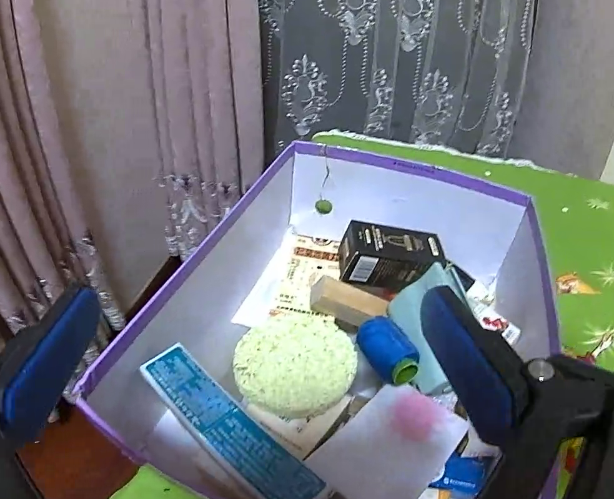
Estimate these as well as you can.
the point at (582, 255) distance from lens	417 mm
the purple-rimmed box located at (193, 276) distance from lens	259 mm
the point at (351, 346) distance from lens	230 mm
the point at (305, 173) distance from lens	385 mm
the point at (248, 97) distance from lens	843 mm
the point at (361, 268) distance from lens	287 mm
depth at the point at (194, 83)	833 mm
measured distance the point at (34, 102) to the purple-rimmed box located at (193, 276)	562 mm
